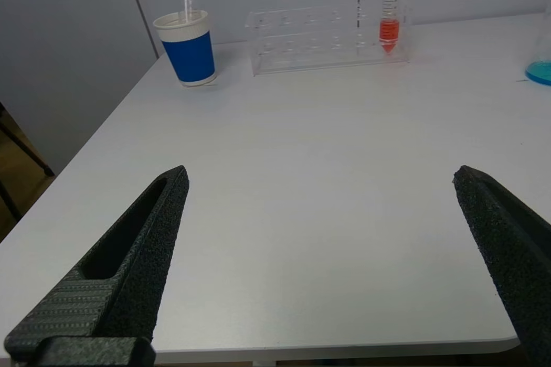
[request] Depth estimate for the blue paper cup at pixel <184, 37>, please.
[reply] roughly 476 mm
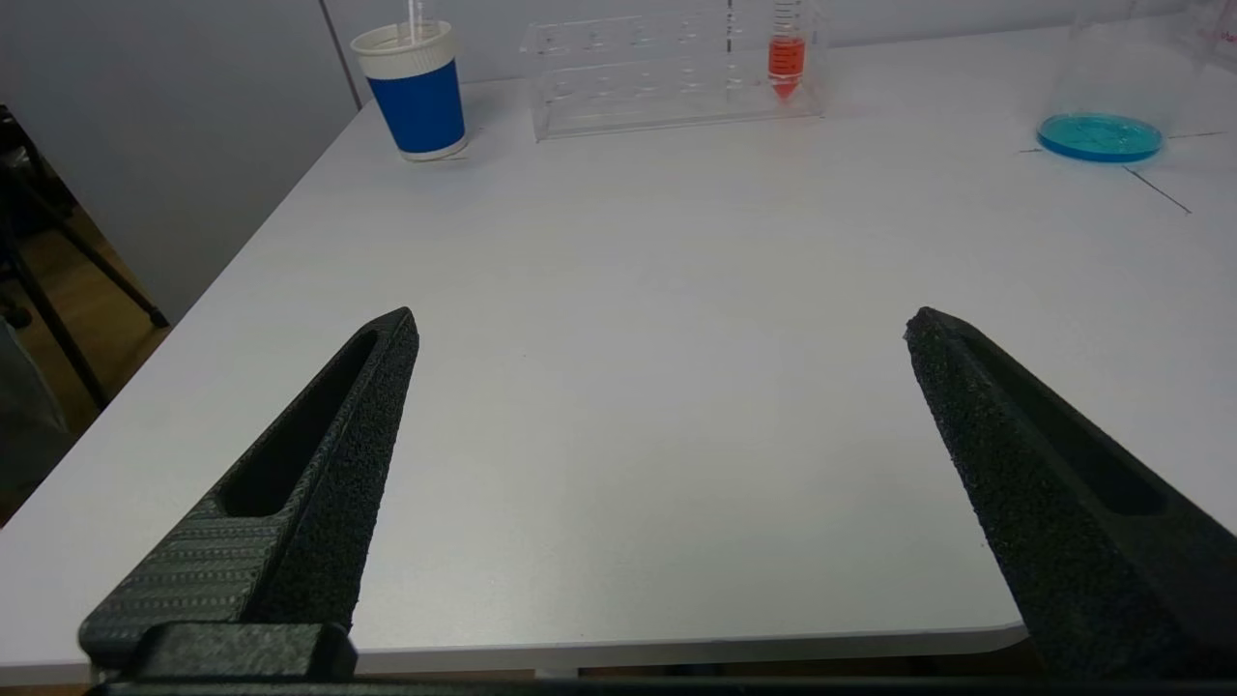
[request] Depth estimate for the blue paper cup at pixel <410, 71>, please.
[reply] roughly 476 mm
